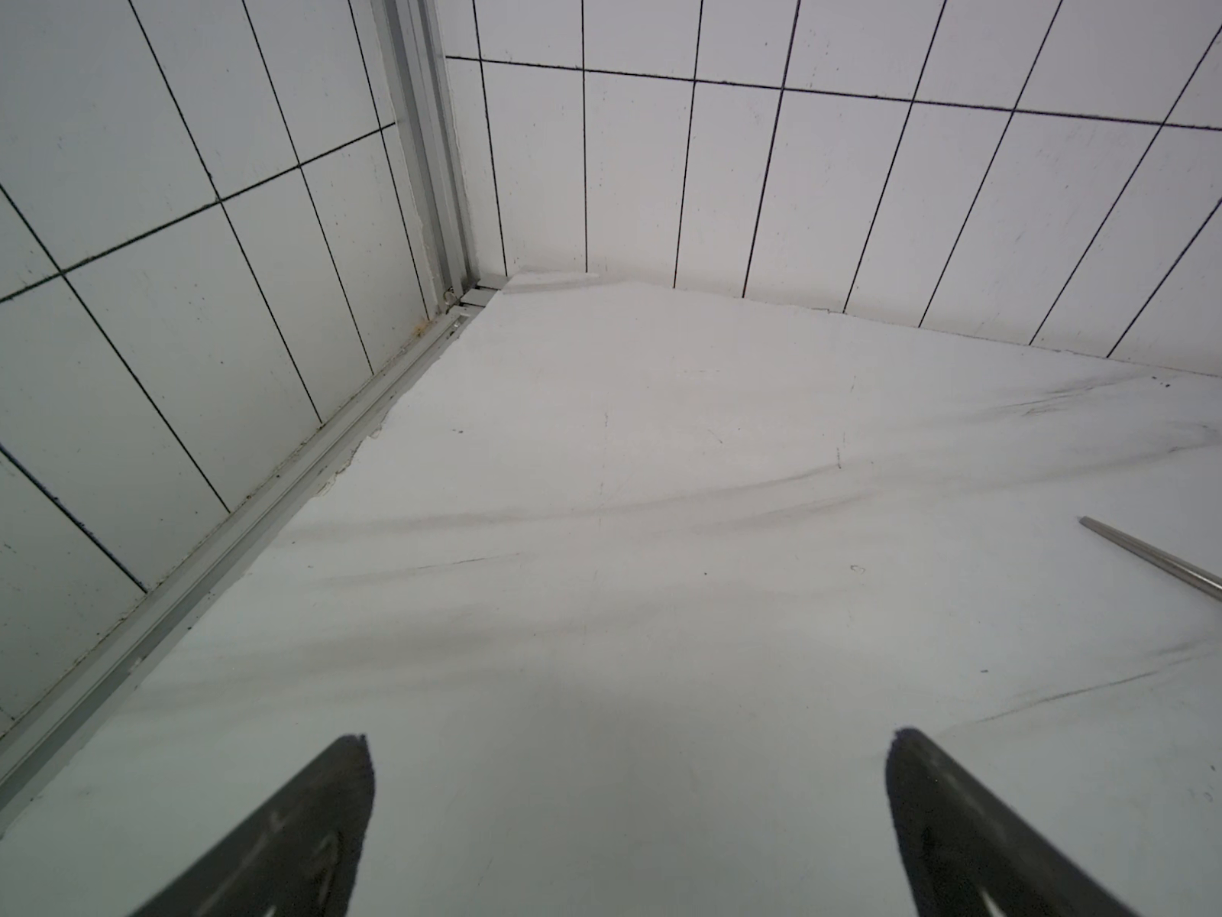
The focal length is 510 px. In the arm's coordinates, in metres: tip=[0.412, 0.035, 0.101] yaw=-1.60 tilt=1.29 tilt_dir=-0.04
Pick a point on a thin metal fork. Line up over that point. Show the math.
Thin metal fork: pixel (1199, 583)
Going straight down, the gripper lands at: (604, 862)
Error right in the picture ≈ 0.257 m
Error up in the picture ≈ 0.095 m
Picture right, in the arm's axes = (cos(yaw), sin(yaw)) = (cos(-1.60), sin(-1.60)) = (-0.029, -1.000)
Picture up, in the arm's axes = (-sin(yaw), cos(yaw)) = (1.000, -0.029)
Move = error right · picture right + error up · picture up = 0.257 · (-0.029, -1.000) + 0.095 · (1.000, -0.029) = (0.088, -0.260) m
Target = tip + move = (0.412, 0.035) + (0.088, -0.260) = (0.500, -0.225) m
Length of the move = √(0.088² + (-0.260)²) = 0.274 m
Lined up already (within 0.02 m)? 0.274 ≥ 0.02, so no
